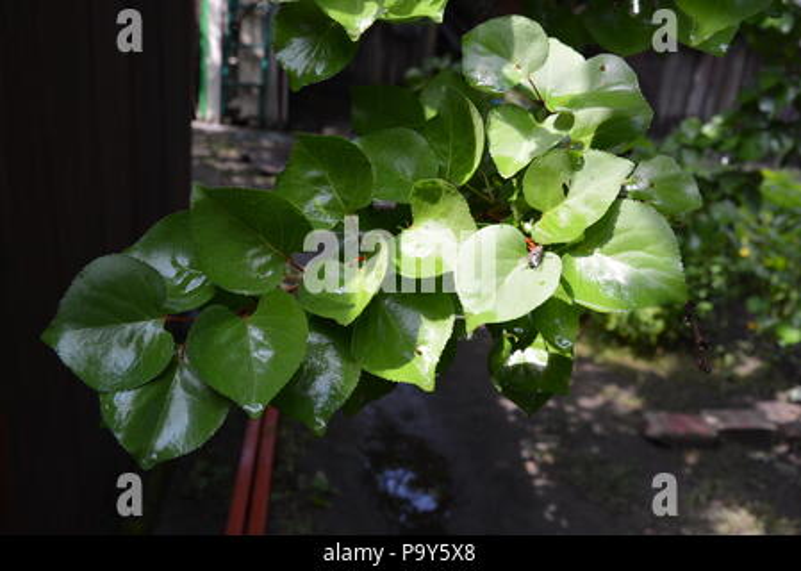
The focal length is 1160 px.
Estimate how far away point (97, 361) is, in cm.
55.0
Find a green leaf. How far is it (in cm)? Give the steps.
Position in the image: (113, 325)
Edge pixels: (106, 391), (120, 256)
Size in the image = √((120 - 106)² + (391 - 256)²) = 136 px
Physical size ≈ 6.5 cm
Depth = focal length · physical size / size in the image = 1160 · 6.5 / 136 = 55.4 cm
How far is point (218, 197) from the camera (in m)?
0.545
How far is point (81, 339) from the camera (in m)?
0.550
